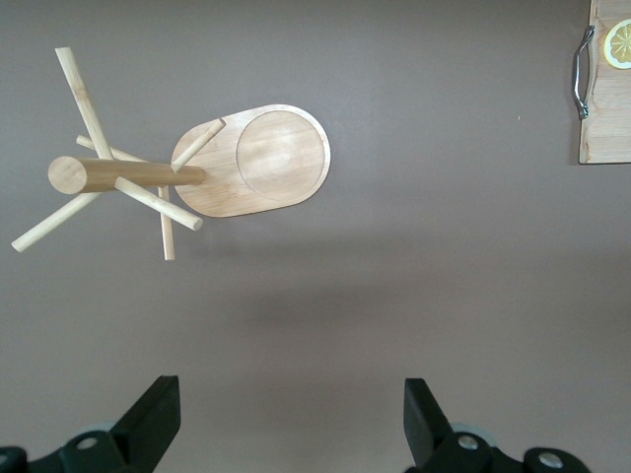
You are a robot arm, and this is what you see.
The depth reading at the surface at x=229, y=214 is 52.8 centimetres.
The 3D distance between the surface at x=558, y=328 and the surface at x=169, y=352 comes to 58.9 centimetres.
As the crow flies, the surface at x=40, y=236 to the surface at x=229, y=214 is 25.7 centimetres.
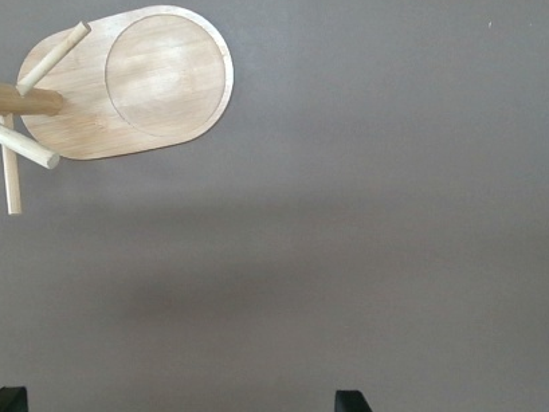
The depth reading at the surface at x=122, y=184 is 52.9 centimetres.
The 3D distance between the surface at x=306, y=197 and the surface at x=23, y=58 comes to 32.2 centimetres.
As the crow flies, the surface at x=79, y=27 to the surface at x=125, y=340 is 33.9 centimetres.
